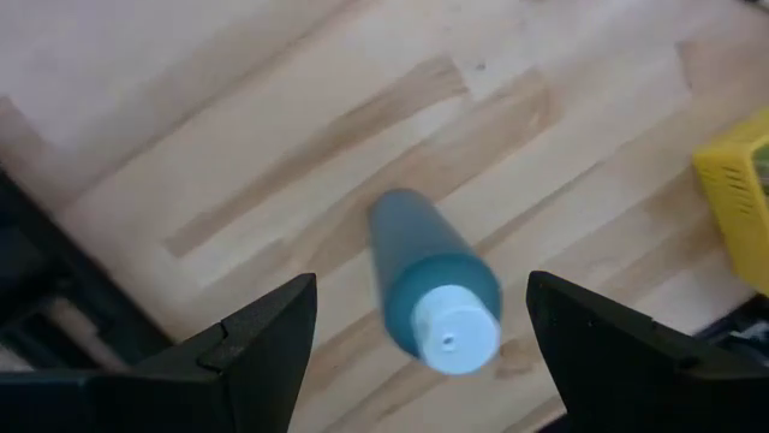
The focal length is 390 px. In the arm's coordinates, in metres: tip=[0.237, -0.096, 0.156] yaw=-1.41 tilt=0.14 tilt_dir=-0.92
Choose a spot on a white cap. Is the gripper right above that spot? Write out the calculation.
White cap: at (454, 324)
Where the gripper would land: (373, 177)
Offset right in the picture ≈ 0.015 m
Offset up in the picture ≈ -0.024 m
Picture right, in the arm's axes = (cos(yaw), sin(yaw)) = (cos(-1.41), sin(-1.41)) = (0.160, -0.987)
Picture up, in the arm's axes = (-sin(yaw), cos(yaw)) = (0.987, 0.160)
Move = offset right * picture right + offset up * picture up = 0.015 * (0.160, -0.987) + (-0.024) * (0.987, 0.160) = (-0.021, -0.019) m
Goal = tip + move = (0.237, -0.096) + (-0.021, -0.019) = (0.216, -0.115) m
Distance to move = sqrt((-0.021)^2 + (-0.019)^2) = 0.028 m
Lined up (within 0.02 m)? 0.028 >= 0.02, so no
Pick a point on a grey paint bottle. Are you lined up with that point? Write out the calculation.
Grey paint bottle: at (439, 286)
Where the gripper would land: (373, 177)
Offset right in the picture ≈ 0.014 m
Offset up in the picture ≈ -0.016 m
Picture right, in the arm's axes = (cos(yaw), sin(yaw)) = (cos(-1.41), sin(-1.41)) = (0.160, -0.987)
Picture up, in the arm's axes = (-sin(yaw), cos(yaw)) = (0.987, 0.160)
Move = offset right * picture right + offset up * picture up = 0.014 * (0.160, -0.987) + (-0.016) * (0.987, 0.160) = (-0.014, -0.016) m
Goal = tip + move = (0.237, -0.096) + (-0.014, -0.016) = (0.223, -0.112) m
Distance to move = sqrt((-0.014)^2 + (-0.016)^2) = 0.021 m
Lined up (within 0.02 m)? 0.021 >= 0.02, so no
